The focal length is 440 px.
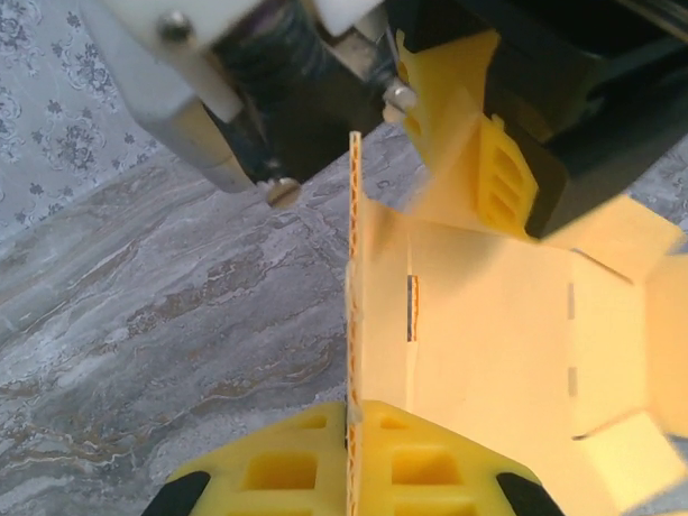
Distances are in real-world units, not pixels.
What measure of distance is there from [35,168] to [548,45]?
520 millimetres

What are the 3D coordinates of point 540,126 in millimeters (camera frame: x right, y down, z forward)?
(37, -25, 83)

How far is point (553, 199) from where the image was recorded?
0.312 ft

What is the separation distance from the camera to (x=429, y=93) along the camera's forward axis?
4.91 inches

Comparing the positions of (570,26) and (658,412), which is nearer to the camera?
(570,26)

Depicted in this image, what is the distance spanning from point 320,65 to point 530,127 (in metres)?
0.05

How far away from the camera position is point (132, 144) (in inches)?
20.85

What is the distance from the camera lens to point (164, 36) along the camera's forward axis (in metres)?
0.05

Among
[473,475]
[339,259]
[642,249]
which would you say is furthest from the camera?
[339,259]

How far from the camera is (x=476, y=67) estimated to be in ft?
0.40

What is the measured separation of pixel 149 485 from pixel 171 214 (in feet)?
0.85

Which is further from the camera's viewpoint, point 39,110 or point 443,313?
point 39,110

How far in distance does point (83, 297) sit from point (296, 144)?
1.186ft

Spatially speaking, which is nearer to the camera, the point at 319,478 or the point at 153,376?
the point at 319,478

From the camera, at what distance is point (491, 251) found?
0.17m

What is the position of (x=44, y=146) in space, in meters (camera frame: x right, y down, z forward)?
(-0.309, -0.115, 0.451)

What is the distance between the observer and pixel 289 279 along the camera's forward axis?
352 millimetres

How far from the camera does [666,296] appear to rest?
9.57 inches

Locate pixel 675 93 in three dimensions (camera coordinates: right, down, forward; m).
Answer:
(0.068, -0.034, 0.089)

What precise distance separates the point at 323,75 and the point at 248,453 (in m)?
0.06

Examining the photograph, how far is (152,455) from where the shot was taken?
25.7cm

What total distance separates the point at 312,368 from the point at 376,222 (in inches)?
7.55

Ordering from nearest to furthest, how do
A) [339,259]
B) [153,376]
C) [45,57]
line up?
1. [153,376]
2. [339,259]
3. [45,57]
